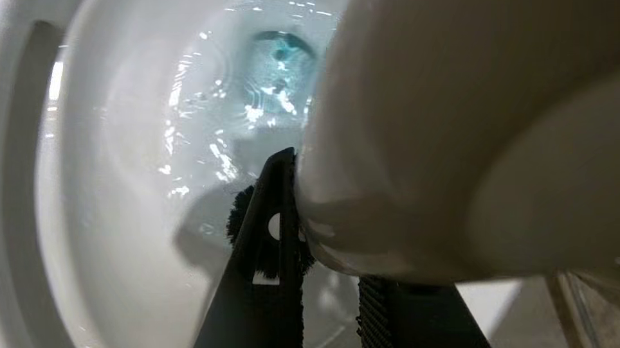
Query: Between point (177, 146) and point (31, 333), what's closest to the camera? Tell me briefly.
Result: Closer: point (31, 333)
Query: Out of point (233, 108) and point (179, 41), which is closer in? Tell me briefly.
Result: Point (179, 41) is in front.
Query: Camera distance of point (236, 86), in centimetres? Tell me briefly.
Result: Approximately 38.0 centimetres.
Query: How far is point (236, 86) to point (177, 118), in centimetres? Tell me briefly.
Result: My estimate is 6.5 centimetres.
Query: How far is point (153, 162) from me, looking through this camera, in centimetres? Tell me briefly.
Result: Somewhere near 34.1 centimetres.
Query: From this vantage point, how far off is point (177, 118), in centimetres? Tell me briefly.
Result: The camera is 34.7 centimetres from point (177, 118).
